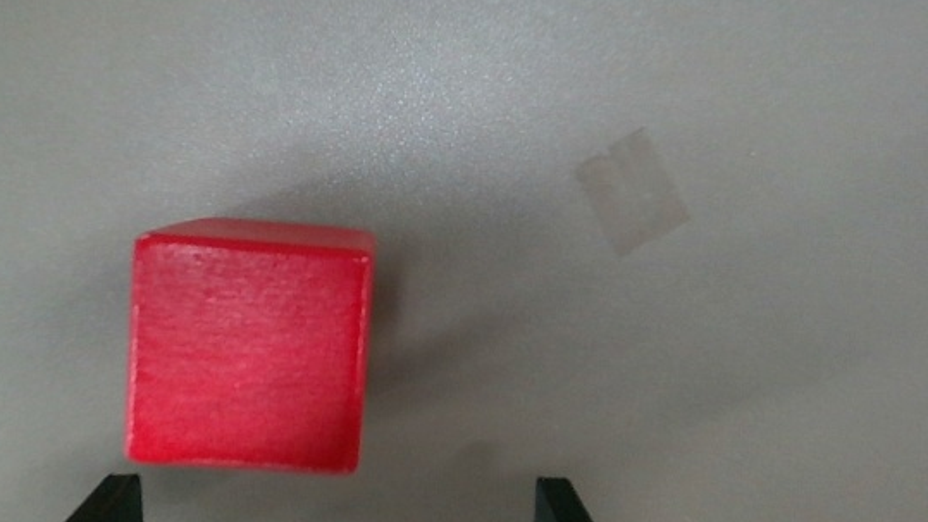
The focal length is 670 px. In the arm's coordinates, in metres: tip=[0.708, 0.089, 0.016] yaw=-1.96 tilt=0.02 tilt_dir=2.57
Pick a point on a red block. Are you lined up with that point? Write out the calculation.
Red block: at (252, 345)
Where the gripper would land: (346, 448)
Error right in the image ≈ -0.016 m
Error up in the image ≈ 0.043 m
Image right, in the arm's axes = (cos(yaw), sin(yaw)) = (cos(-1.96), sin(-1.96)) = (-0.379, -0.925)
Image up, in the arm's axes = (-sin(yaw), cos(yaw)) = (0.925, -0.379)
Move = error right × image right + error up × image up = -0.016 × (-0.379, -0.925) + 0.043 × (0.925, -0.379) = (0.046, -0.001) m
New position = tip + move = (0.708, 0.089) + (0.046, -0.001) = (0.754, 0.088) m
Length of the move = √(0.046² + (-0.001)²) = 0.046 m
Lined up (within 0.02 m)? 0.046 ≥ 0.02, so no
